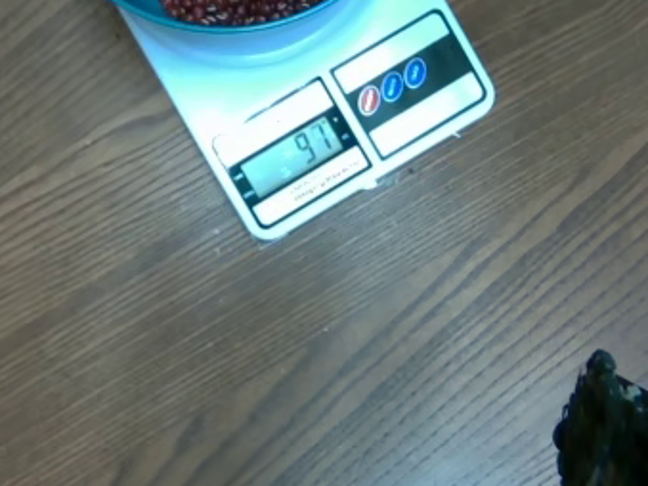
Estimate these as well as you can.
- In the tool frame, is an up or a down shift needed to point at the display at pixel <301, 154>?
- down
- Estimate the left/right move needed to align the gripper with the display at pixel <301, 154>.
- 1.0 cm to the right
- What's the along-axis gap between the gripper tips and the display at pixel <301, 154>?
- about 23.3 cm
